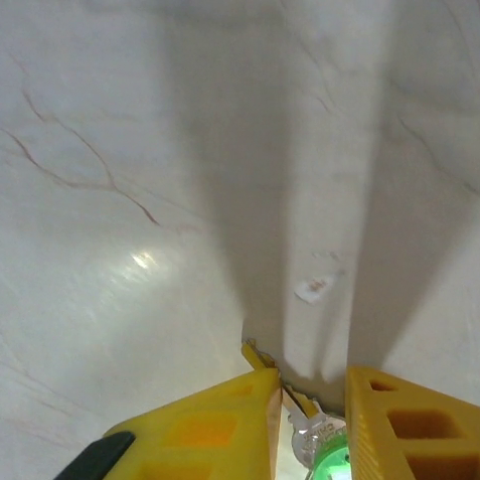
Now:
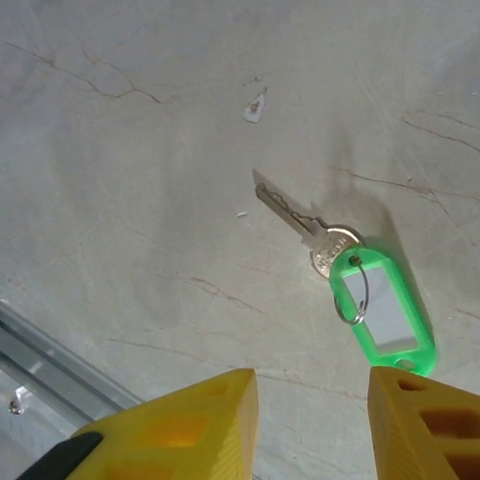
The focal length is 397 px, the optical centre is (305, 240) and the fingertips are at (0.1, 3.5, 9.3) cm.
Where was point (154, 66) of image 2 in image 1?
[168, 174]
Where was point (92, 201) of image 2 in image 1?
out of view
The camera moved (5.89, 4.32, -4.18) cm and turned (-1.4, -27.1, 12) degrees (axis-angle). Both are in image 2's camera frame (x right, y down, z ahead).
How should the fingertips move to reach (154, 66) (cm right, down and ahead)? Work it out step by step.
Match in image 1: (168, 174)
Lens distortion: small
With the camera's turn undone = (168, 174) rotated by (1.4, 27.1, -12) degrees = (349, 177)
Disparity in x = 349 − 154 = 195 px
Pixels from centre = 349 − 305 = 44 px
Depth = (focal length × move right − pixels from centre × move ahead) ÷ disparity = (397 × 5.89 − 44 × (-4.18)) ÷ 195 = (2338.33 − (-183.92)) ÷ 195 = 2522.25 ÷ 195 = 12.9 cm
Right of the camera = (x − centre x) × depth ÷ focal length = (154 − 305) × 12.9 ÷ 397 = -4.9 cm
Down from the camera = (y − centre y) × depth ÷ focal length = (66 − 240) × 12.9 ÷ 397 = -5.7 cm
From the fingertips = (right, down, depth) − fingertips = (-4.9, -5.7, 12.9) − (0.1, 3.5, 9.3) = (-5.0, -9.2, 3.6) cm
Is that point where the fingertips would close? no
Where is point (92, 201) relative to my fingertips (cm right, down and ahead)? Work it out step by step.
Match in image 1: out of view, so can't triangulate
Depth by eye ≈ 16.6 cm
Right of the camera = (x − centre x) × depth ÷ focal length = (92 − 305) × 16.6 ÷ 397 = -8.9 cm
Down from the camera = (y − centre y) × depth ÷ focal length = (201 − 240) × 16.6 ÷ 397 = -1.6 cm
From the fingertips = (right, down, depth) − fingertips = (-8.9, -1.6, 16.6) − (0.1, 3.5, 9.3) = (-9.0, -5.1, 7.3) cm
Is that point where the fingertips would close? no
